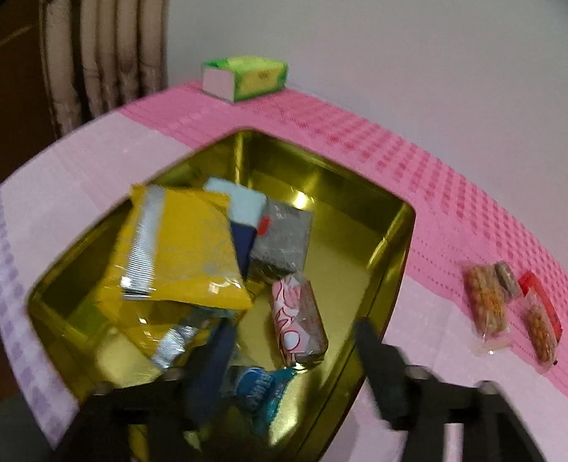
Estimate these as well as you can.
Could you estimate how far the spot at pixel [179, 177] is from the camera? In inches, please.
That's 7.5 in.
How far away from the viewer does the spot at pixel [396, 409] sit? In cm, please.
Around 5.7 cm.
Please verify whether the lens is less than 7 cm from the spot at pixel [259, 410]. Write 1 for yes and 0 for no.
0
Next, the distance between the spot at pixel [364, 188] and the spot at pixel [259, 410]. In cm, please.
They're about 18.2 cm apart.
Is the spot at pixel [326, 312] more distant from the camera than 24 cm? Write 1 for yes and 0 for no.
0
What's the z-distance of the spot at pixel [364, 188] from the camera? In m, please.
About 0.208 m.
